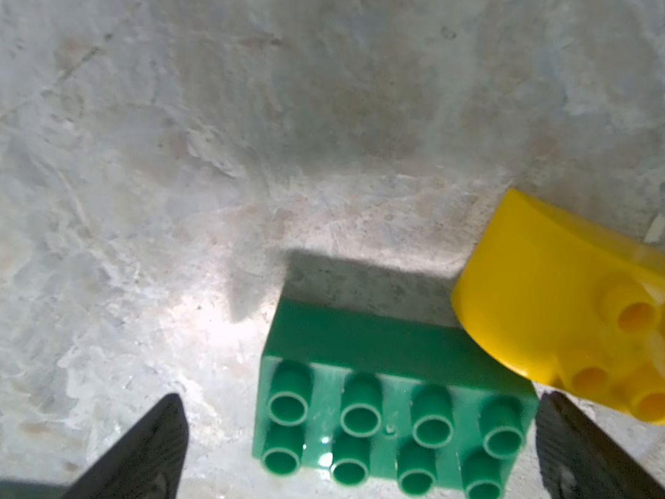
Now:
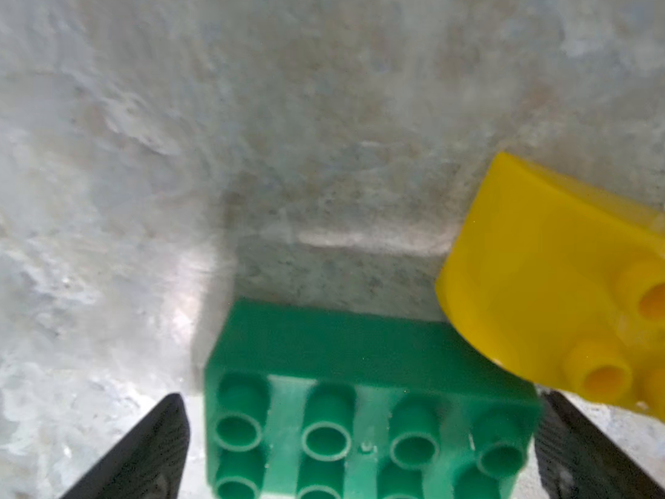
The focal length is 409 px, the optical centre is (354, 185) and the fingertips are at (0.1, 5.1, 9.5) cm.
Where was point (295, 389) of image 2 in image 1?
[335, 377]
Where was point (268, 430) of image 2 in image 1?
[311, 410]
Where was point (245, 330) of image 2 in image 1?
[291, 326]
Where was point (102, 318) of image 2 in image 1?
[163, 311]
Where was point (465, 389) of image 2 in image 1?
[474, 383]
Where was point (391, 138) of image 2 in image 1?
[422, 173]
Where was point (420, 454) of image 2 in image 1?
[438, 434]
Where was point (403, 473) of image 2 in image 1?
[421, 451]
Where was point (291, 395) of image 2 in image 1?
[331, 381]
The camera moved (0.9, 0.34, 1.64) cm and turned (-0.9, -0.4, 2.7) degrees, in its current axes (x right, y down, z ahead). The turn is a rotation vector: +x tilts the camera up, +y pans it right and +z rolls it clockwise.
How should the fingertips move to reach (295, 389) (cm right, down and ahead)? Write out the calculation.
Match in image 1: (335, 377)
Lens distortion: small
With the camera's turn undone = (335, 377) rotated by (0.9, 0.4, -2.7) degrees = (347, 370)
Parallax in x = 347 − 295 = 52 px
Pixels from centre = 347 − 354 = -7 px
Depth = (focal length × move right − pixels from centre × move ahead) / parallax = (409 × 0.9 − (-7) × 1.64) / 52 = (368.1 − (-11.48)) / 52 = 379.58 / 52 = 7.3 cm
Right of the camera ≈ -1.1 cm
Down from the camera ≈ 3.4 cm
From the fingertips = (right, down, depth) − fingertips = (-1.1, 3.4, 7.3) − (0.1, 5.1, 9.5) = (-1.2, -1.7, -2.2) cm
Between the fingers? no
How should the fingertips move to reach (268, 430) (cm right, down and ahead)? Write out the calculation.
Match in image 1: (311, 410)
Lens distortion: small
With the camera's turn undone = (311, 410) rotated by (0.9, 0.4, -2.7) degrees = (325, 403)
Parallax in x = 325 − 268 = 57 px
Pixels from centre = 325 − 354 = -29 px
Depth = (focal length × move right − pixels from centre × move ahead) / parallax = (409 × 0.9 − (-29) × 1.64) / 57 = (368.1 − (-47.56)) / 57 = 415.66 / 57 = 7.3 cm
Right of the camera ≈ -1.5 cm
Down from the camera ≈ 4.1 cm
From the fingertips = (right, down, depth) − fingertips = (-1.5, 4.1, 7.3) − (0.1, 5.1, 9.5) = (-1.6, -1.0, -2.2) cm
Between the fingers? no
